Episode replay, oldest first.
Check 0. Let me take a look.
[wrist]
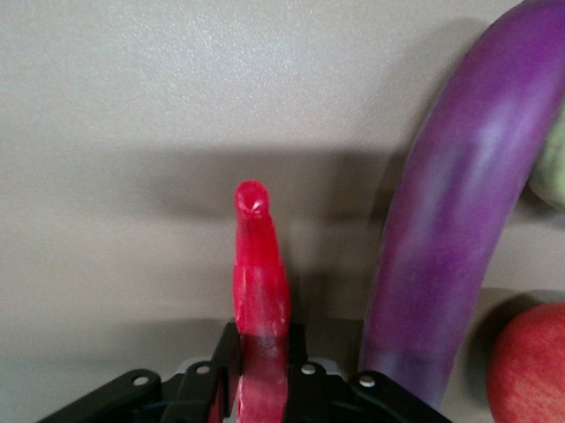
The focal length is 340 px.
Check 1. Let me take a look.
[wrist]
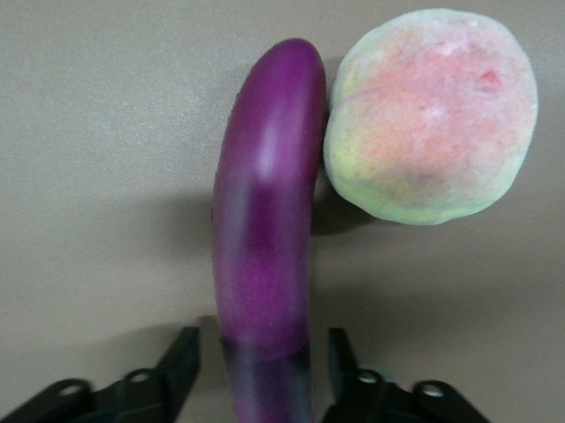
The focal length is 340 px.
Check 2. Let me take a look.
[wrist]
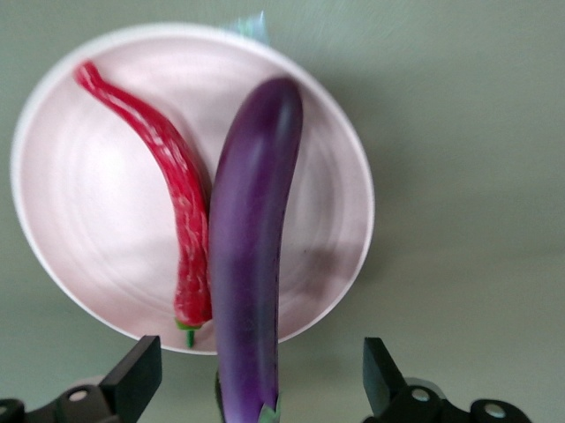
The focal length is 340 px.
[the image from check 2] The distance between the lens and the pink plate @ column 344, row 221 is 20.2 cm.
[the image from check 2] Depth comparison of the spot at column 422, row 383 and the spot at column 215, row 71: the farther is the spot at column 422, row 383.
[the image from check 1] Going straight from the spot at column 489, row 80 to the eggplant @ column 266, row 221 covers 8.3 cm.
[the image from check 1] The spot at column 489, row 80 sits 10.0 cm from the camera.
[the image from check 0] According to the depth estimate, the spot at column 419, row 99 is 13.6 cm from the camera.
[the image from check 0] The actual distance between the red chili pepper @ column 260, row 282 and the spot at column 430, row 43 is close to 11.3 cm.
